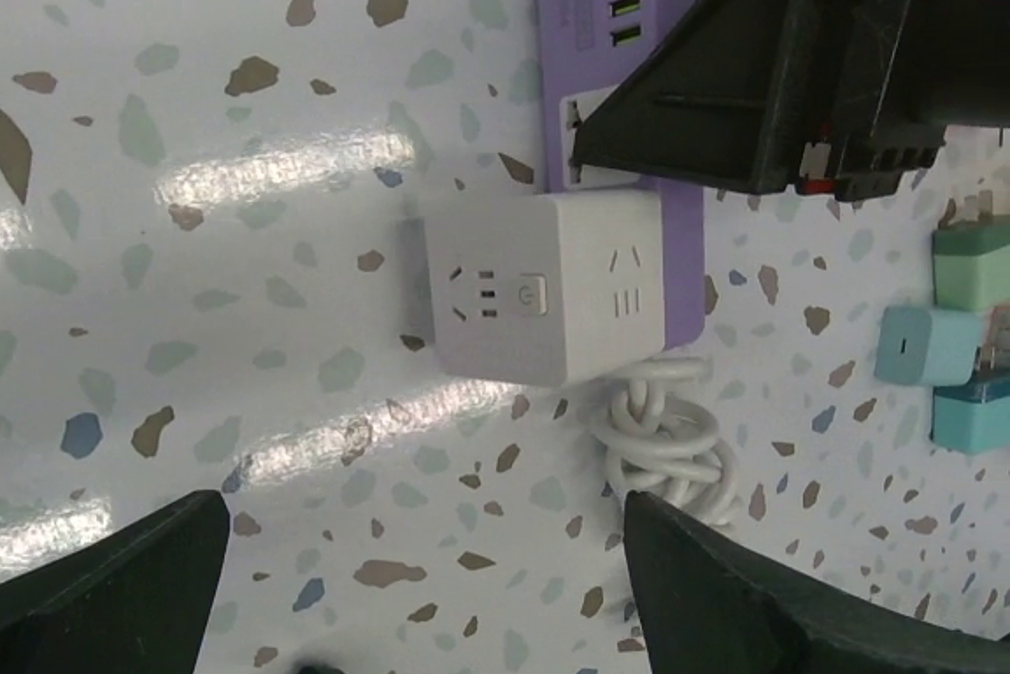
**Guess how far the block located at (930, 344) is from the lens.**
About 0.352 metres

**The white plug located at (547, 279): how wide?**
About 0.079 metres

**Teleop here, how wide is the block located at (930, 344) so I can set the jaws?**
About 0.050 metres

